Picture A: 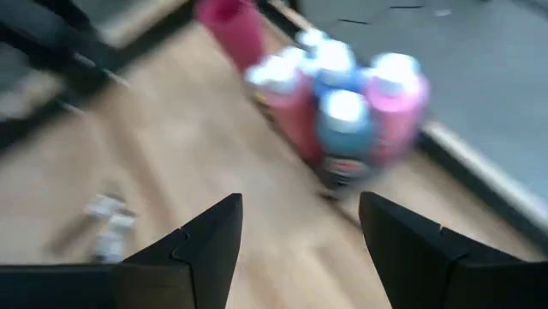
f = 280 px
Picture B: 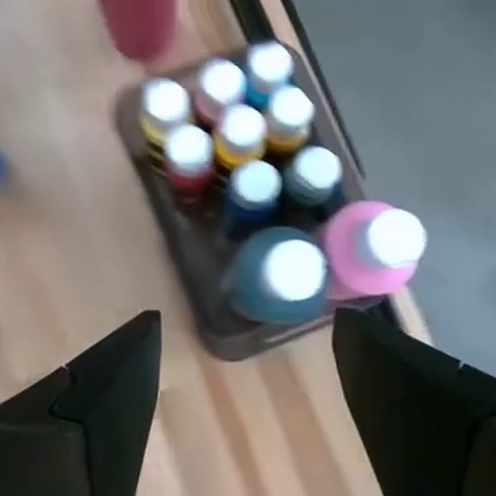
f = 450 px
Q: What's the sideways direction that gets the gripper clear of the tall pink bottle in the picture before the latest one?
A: left
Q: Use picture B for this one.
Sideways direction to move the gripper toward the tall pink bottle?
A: left
